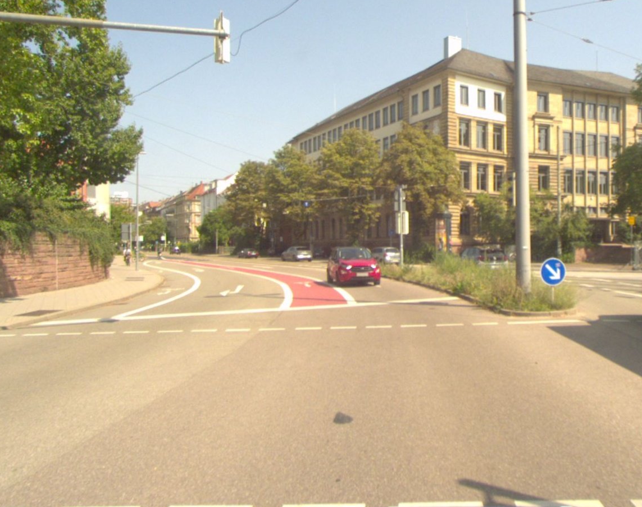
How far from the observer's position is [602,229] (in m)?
56.4

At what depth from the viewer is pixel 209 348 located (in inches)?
367

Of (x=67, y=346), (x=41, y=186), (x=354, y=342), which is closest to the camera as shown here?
(x=354, y=342)

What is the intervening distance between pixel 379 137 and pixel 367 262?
149ft

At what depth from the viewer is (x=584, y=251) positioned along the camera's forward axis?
134ft

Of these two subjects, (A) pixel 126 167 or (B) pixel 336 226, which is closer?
(A) pixel 126 167

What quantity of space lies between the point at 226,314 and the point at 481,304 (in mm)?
6759

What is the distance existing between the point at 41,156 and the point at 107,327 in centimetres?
2495

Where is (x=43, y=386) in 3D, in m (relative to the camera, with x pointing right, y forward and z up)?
(-3.56, 7.40, -1.75)

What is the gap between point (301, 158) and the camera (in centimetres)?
7257

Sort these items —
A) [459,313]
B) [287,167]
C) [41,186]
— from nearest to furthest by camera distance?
[459,313] < [41,186] < [287,167]

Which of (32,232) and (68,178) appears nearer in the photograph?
(32,232)

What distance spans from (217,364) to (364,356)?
2.22 m

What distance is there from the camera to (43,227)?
21.2 metres

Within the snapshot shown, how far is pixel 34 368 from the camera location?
870 centimetres

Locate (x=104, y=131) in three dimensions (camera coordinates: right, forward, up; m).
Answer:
(-11.85, 31.09, 6.91)

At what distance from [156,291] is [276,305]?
945 cm

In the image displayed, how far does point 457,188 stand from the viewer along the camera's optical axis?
4335 centimetres

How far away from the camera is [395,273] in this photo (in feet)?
78.2

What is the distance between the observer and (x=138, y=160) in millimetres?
33711

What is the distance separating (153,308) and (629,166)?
40.0 m

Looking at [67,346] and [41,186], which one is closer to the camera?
[67,346]

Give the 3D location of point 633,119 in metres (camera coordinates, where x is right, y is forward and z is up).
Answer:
(37.54, 56.03, 16.04)
